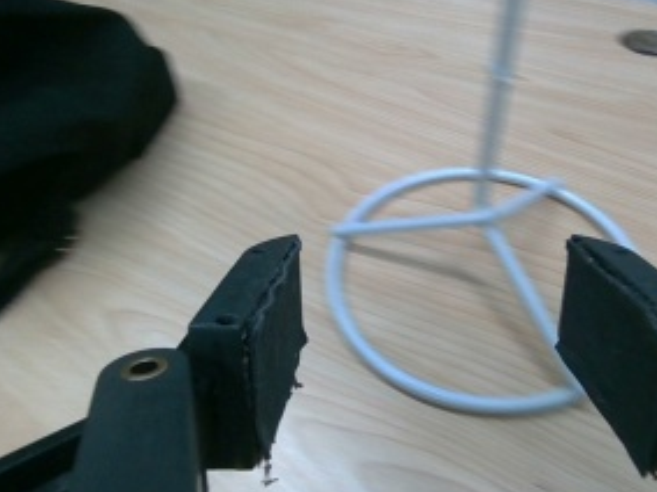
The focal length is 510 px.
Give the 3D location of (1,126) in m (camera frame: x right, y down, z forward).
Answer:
(-0.145, -0.054, 0.243)

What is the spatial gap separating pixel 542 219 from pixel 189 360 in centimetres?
20.7

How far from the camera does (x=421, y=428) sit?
0.173 metres

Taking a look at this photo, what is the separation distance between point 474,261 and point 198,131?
19.2 cm

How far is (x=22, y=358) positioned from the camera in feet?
0.708

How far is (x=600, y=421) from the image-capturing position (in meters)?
0.165

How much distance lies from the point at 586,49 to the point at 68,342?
14.82 inches

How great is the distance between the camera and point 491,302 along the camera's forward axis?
206 millimetres

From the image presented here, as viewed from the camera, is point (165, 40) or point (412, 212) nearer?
point (412, 212)

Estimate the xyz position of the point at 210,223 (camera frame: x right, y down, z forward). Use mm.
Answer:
(-58, -11, 260)

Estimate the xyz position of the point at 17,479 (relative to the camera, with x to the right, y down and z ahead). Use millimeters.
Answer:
(-38, 29, 68)

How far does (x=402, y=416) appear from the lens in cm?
17.7

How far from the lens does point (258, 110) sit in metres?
0.334

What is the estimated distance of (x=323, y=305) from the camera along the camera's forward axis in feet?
0.708

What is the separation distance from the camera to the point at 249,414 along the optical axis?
7.4cm

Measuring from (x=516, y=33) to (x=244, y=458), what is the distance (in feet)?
1.317

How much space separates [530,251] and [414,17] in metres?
0.280

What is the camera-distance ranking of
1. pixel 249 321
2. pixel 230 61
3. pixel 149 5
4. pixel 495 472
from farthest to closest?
pixel 149 5 > pixel 230 61 > pixel 495 472 > pixel 249 321

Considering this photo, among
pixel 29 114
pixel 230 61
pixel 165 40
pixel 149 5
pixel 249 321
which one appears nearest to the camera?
pixel 249 321

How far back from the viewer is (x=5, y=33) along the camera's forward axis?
271mm

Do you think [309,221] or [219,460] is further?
[309,221]

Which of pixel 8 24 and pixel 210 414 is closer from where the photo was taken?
pixel 210 414

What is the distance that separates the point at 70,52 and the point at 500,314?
0.836 ft
